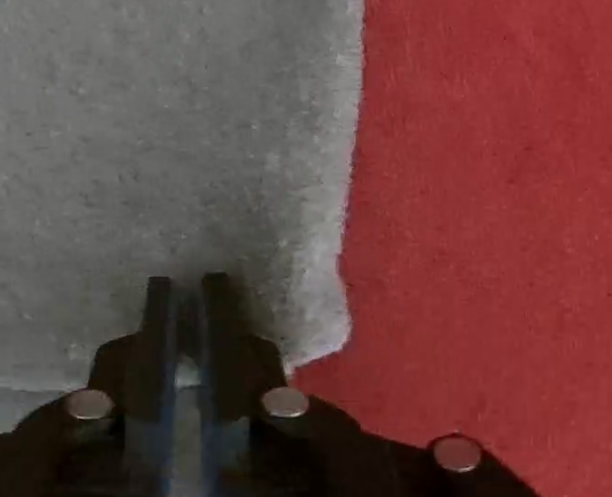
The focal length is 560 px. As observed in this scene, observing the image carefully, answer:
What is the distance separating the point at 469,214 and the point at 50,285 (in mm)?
107

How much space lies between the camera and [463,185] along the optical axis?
0.139 meters

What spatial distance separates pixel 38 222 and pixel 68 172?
0.050ft

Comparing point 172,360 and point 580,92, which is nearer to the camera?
point 172,360

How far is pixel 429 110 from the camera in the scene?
0.142 metres

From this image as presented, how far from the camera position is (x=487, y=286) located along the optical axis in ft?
0.439

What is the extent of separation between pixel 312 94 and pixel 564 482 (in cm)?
11.6

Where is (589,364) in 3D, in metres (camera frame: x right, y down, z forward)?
(0.073, 0.031, 0.127)

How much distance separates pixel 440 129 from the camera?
14.2 centimetres

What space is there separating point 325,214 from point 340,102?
2.6 centimetres

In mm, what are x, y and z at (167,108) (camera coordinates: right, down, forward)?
(-33, -34, 129)

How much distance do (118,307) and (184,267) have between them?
0.76 inches

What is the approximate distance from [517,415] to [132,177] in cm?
11.1

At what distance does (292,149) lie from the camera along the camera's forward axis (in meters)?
0.126

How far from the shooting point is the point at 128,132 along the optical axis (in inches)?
5.12

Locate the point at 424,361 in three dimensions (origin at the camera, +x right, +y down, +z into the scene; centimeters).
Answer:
(2.9, 2.7, 13.1)

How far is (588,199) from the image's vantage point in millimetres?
136

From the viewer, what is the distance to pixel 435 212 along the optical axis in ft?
0.457

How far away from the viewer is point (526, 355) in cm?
12.9

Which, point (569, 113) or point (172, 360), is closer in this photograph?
point (172, 360)
